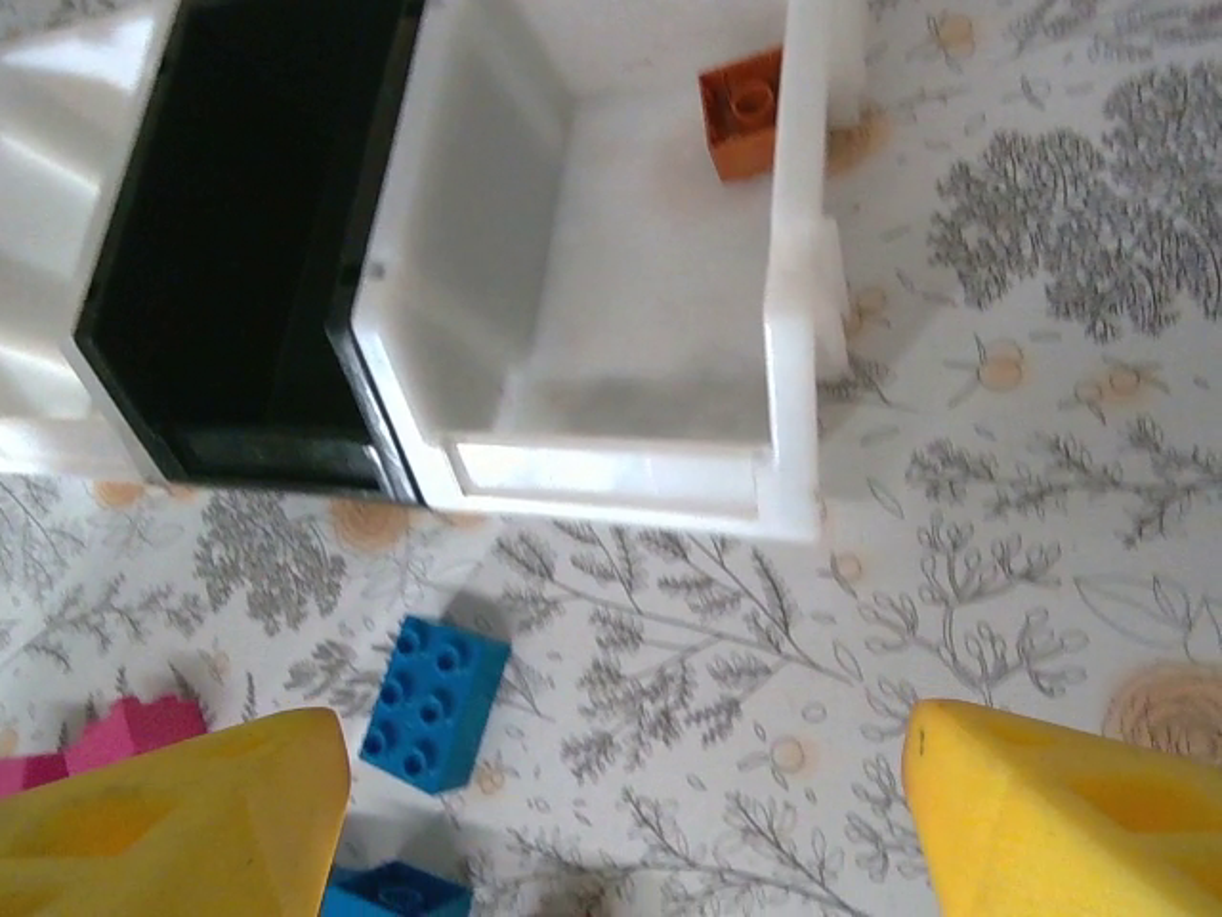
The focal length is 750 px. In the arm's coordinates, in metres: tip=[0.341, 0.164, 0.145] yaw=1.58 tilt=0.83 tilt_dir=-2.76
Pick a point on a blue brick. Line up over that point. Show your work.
Blue brick: pixel (436, 702)
Spot straight below the gripper: (800, 717)
Offset right in the image ~ -0.104 m
Offset up in the image ~ 0.006 m
Image right, in the arm's axes = (cos(yaw), sin(yaw)) = (cos(1.58), sin(1.58)) = (-0.009, 1.000)
Image up, in the arm's axes = (-sin(yaw), cos(yaw)) = (-1.000, -0.009)
Move = offset right * image right + offset up * image up = -0.104 * (-0.009, 1.000) + 0.006 * (-1.000, -0.009) = (-0.005, -0.104) m
Target = tip + move = (0.341, 0.164) + (-0.005, -0.104) = (0.336, 0.060) m
Length of the move = sqrt((-0.005)**2 + (-0.104)**2) = 0.104 m
Lined up already (within 0.02 m)? 0.104 >= 0.02, so no
